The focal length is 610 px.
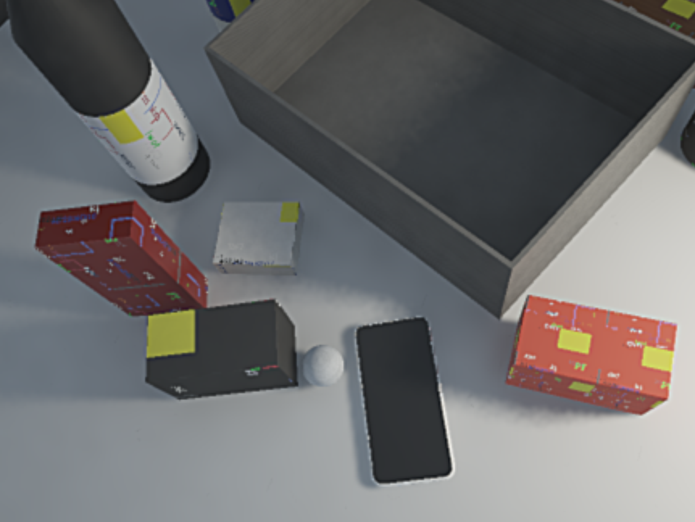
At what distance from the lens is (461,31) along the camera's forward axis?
2.407ft

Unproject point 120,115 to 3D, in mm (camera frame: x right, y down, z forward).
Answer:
(-209, -133, 562)

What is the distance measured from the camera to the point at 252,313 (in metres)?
0.540

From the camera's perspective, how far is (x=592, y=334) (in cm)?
49.8

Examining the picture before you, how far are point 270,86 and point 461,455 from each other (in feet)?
1.528

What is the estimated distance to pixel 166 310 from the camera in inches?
24.76

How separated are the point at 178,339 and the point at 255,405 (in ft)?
0.342

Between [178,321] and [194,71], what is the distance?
1.222ft

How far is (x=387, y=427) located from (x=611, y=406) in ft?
0.641

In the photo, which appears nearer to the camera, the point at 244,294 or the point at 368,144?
the point at 244,294

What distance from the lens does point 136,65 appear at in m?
0.546

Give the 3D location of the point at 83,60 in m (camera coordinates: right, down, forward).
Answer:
(-0.216, -0.163, 0.501)

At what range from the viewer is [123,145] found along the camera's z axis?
1.966ft

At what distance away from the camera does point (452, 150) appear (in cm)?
66.8

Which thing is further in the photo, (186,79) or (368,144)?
(186,79)

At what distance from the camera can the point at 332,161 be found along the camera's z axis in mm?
595

